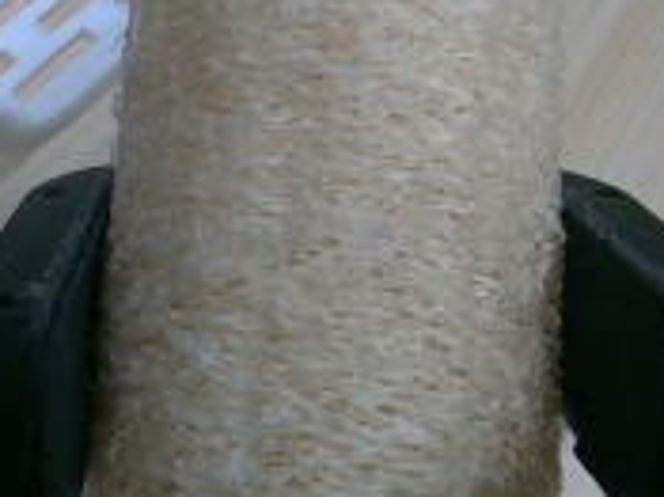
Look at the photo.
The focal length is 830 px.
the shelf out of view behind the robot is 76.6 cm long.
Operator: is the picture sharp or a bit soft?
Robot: a bit soft and grainy
Operator: In three-dimensional space, how far apart are the spot located at x=17, y=9 and point x=350, y=449 (cm)?
Robot: 14.8 cm
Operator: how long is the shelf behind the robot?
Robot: 76.6 cm
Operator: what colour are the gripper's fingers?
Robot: black
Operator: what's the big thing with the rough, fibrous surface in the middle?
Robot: looks like a loofah roll
